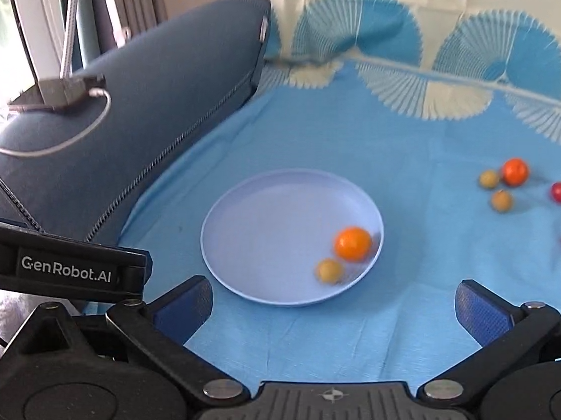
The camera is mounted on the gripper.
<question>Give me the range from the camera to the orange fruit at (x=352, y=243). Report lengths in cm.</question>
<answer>37.6 centimeters.</answer>
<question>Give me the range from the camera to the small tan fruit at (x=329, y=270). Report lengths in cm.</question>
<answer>35.7 centimeters.</answer>
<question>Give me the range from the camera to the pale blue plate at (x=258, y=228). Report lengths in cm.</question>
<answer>41.8 centimeters.</answer>
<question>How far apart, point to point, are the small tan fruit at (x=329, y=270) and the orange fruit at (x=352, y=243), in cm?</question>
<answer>3.9 centimeters.</answer>
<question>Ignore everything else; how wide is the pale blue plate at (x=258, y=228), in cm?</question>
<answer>19.5 centimeters.</answer>
